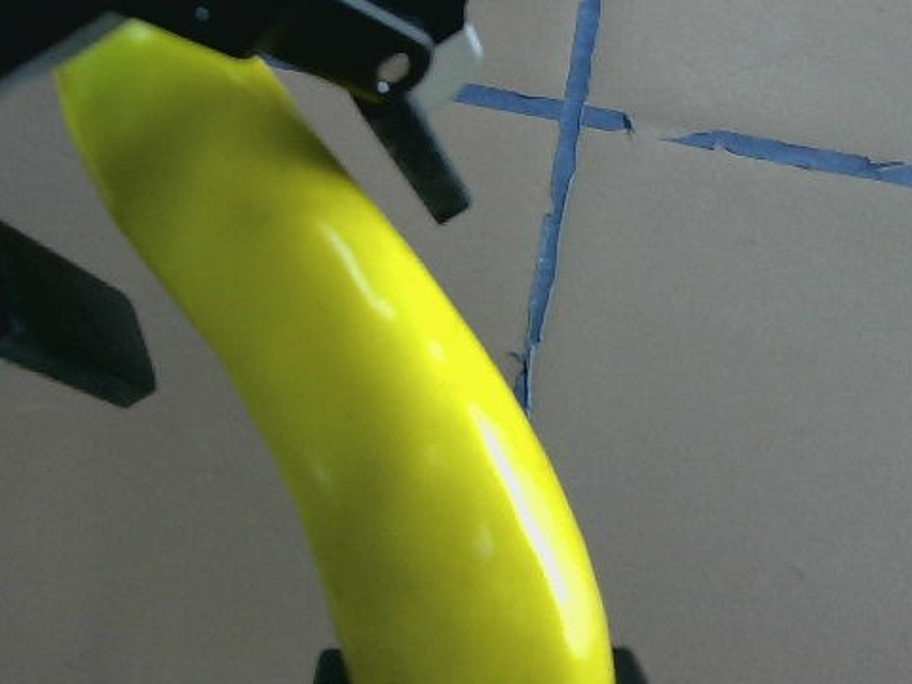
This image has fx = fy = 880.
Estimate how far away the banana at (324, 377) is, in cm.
12.9
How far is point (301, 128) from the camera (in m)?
0.138
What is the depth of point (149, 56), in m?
0.138
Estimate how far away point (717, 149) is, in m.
0.369
